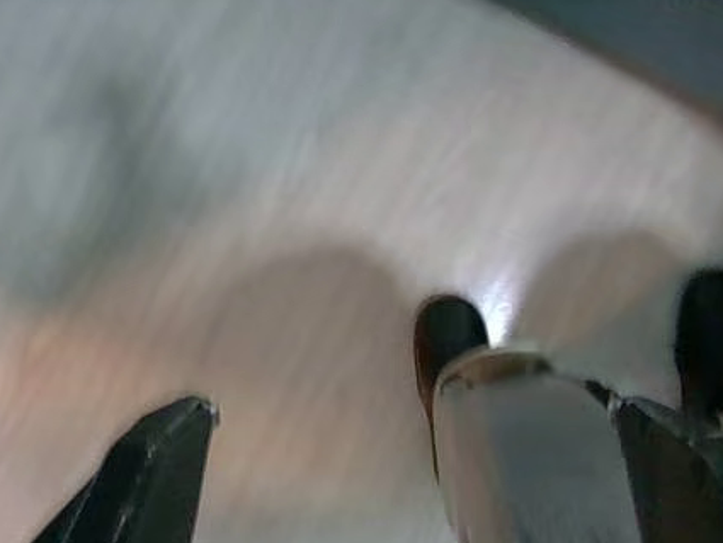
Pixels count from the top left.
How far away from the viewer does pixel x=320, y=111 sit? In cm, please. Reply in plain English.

Roughly 66.3 cm.

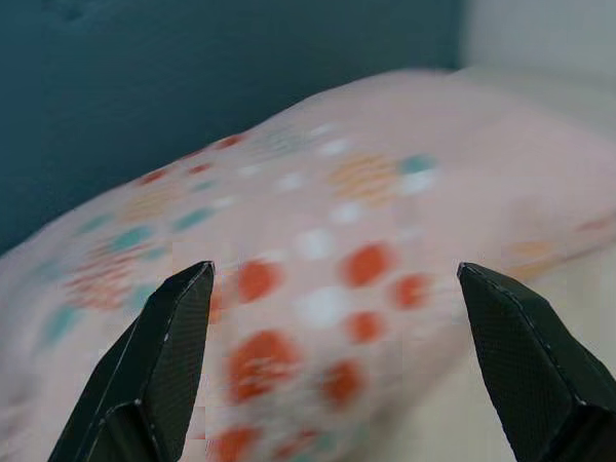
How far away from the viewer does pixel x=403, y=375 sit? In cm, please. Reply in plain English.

Roughly 32.4 cm.

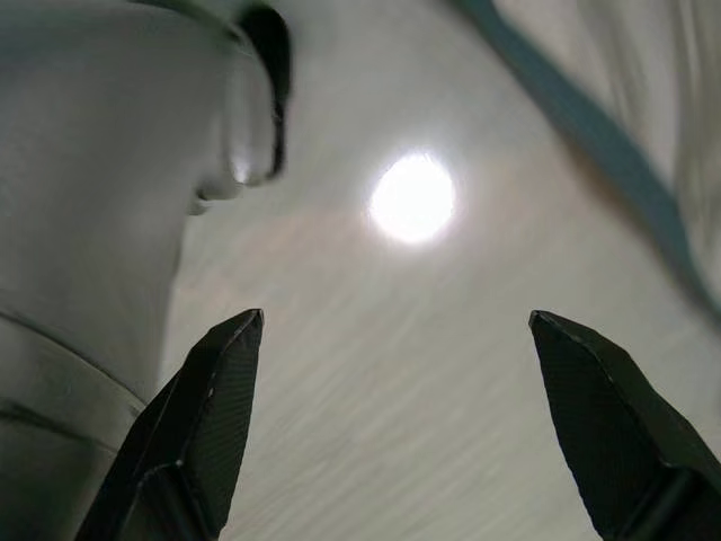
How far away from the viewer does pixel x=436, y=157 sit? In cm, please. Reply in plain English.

Roughly 59.4 cm.

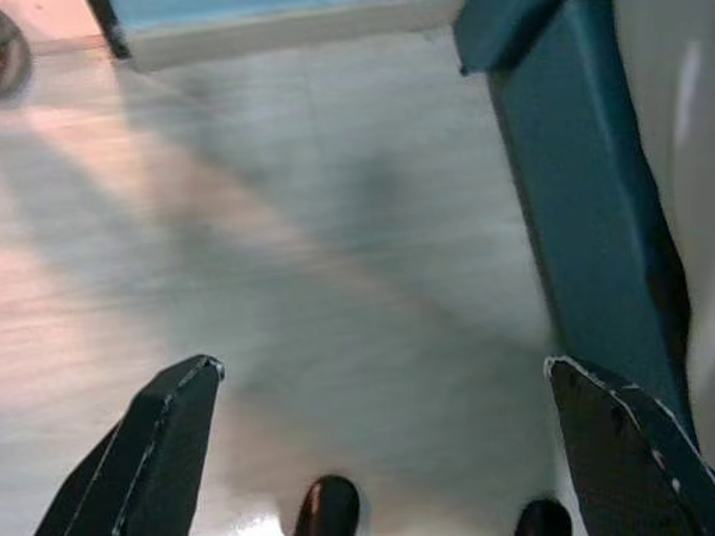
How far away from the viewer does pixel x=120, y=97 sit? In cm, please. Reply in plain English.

Roughly 74.0 cm.

